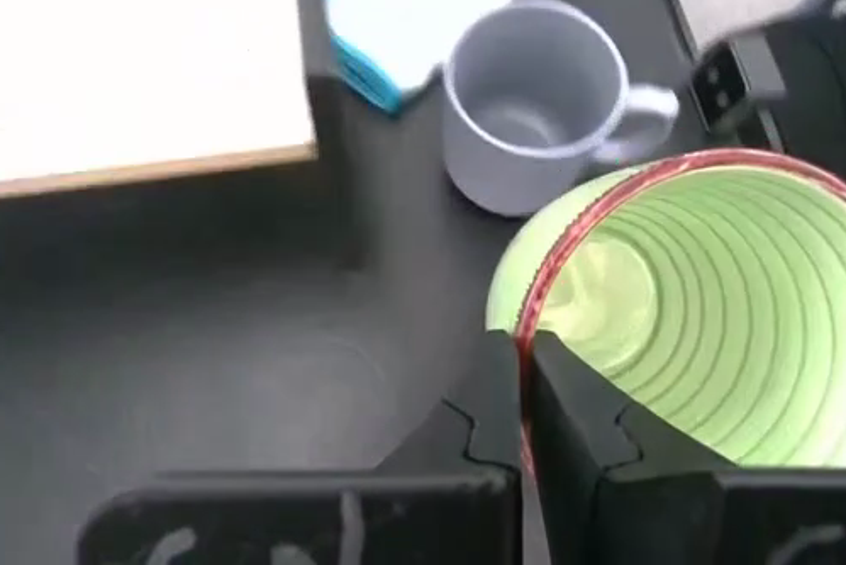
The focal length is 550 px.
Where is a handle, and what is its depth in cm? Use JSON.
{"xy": [653, 100], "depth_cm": 27.2}
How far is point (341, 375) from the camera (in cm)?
30.3
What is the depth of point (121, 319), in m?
0.299
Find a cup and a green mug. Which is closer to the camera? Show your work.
Cup: pixel (539, 92), depth ≈ 32.9 cm
Green mug: pixel (712, 270), depth ≈ 14.7 cm
Compare the depths: 14.7 < 32.9
Answer: green mug
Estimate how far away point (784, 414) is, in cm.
13.3
